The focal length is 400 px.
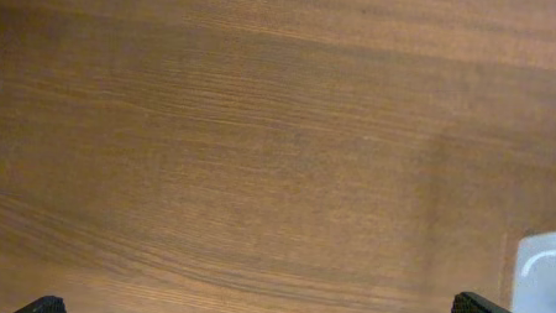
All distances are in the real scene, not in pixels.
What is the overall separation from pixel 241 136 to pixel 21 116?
0.807 ft

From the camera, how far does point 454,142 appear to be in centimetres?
40.7

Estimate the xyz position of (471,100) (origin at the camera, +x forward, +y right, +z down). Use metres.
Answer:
(0.417, 0.196, -0.056)

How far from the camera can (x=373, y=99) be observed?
1.381 feet

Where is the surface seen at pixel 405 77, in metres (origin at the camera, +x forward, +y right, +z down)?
(0.426, 0.132, -0.082)

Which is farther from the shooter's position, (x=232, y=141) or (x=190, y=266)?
(x=232, y=141)

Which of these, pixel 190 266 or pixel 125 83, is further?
pixel 125 83

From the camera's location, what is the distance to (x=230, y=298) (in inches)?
14.79

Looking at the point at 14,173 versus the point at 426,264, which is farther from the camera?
the point at 14,173

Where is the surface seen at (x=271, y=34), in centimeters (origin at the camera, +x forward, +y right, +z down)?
(44.4, -0.8, -13.3)

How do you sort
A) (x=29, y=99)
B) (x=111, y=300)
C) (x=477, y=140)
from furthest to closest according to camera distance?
(x=29, y=99) → (x=477, y=140) → (x=111, y=300)

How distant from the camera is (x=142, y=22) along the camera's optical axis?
0.45 m

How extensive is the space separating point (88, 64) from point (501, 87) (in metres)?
0.44

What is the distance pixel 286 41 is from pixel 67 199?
0.28 m

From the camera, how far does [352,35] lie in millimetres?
440

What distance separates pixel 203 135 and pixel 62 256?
18.8 centimetres

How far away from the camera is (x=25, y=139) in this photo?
42.3 centimetres

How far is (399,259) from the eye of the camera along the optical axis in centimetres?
38.0

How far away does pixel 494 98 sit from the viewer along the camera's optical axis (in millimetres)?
417

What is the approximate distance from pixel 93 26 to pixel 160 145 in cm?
16.7

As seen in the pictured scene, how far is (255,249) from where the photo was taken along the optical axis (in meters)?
0.39

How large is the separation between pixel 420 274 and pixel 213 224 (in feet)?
0.67

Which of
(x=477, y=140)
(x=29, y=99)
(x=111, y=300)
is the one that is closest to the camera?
(x=111, y=300)
